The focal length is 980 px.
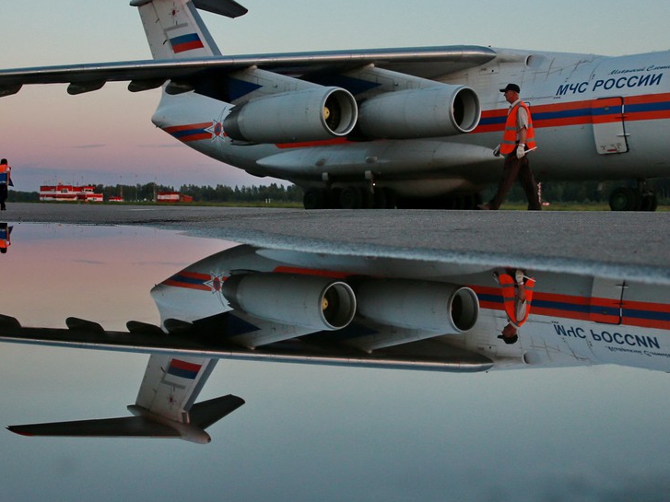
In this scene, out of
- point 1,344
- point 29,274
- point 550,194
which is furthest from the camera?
point 550,194

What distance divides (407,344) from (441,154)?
37.8 feet

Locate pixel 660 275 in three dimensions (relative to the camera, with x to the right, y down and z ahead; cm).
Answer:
(132, 10, 399)

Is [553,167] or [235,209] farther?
[235,209]

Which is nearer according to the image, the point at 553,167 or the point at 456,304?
the point at 456,304

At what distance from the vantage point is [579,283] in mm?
3874

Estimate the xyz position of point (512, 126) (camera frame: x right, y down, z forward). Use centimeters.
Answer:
(216, -151, 1197)

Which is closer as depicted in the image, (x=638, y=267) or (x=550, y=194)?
(x=638, y=267)

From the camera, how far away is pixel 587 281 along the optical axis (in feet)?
12.8

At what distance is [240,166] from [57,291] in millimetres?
13148

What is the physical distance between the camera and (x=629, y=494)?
1.26 m

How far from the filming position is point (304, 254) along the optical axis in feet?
19.0

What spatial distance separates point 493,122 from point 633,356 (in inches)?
458

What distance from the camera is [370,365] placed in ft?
7.46

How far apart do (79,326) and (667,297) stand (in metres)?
1.96

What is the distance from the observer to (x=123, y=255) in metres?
6.41

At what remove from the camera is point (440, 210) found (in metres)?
13.7

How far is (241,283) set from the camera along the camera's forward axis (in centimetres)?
425

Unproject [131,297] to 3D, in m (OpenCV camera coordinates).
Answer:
(-0.82, 0.19, 3.94)

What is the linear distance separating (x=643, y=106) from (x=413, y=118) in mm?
3027

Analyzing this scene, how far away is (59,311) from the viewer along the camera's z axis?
3.50 metres

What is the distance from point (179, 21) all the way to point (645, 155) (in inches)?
339

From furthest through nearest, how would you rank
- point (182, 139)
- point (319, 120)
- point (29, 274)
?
1. point (182, 139)
2. point (319, 120)
3. point (29, 274)
